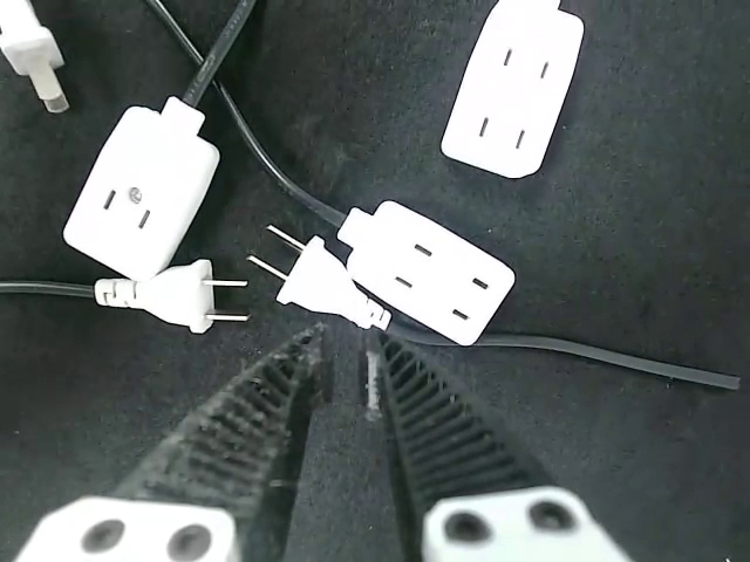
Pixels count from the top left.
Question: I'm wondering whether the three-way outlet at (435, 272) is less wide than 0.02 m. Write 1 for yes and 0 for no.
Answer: 0

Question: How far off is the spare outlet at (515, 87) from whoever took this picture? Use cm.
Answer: Roughly 16.0 cm from the viewpoint.

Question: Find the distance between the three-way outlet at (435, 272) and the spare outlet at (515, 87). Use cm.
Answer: About 6.1 cm apart.

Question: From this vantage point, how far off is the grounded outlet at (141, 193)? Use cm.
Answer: Approximately 16.5 cm.

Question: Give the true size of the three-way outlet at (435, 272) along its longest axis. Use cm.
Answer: 5.6 cm, roughly.

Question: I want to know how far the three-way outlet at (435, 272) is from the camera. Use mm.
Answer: I'd estimate 169 mm.

